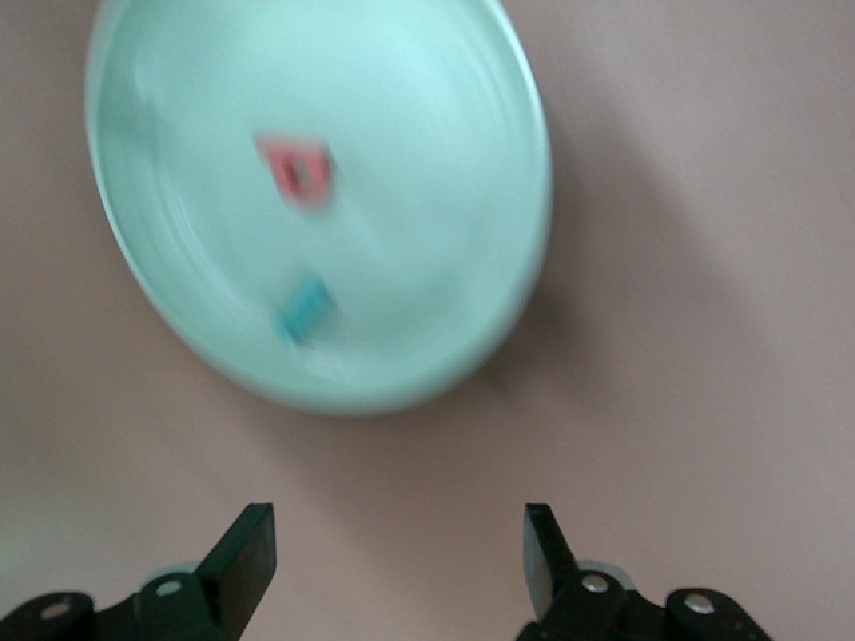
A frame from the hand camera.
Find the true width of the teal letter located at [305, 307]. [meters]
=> 0.018
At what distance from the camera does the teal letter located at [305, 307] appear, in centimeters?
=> 25.3
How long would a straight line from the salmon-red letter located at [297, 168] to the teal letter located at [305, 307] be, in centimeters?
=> 6.5
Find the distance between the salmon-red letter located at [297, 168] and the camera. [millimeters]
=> 230
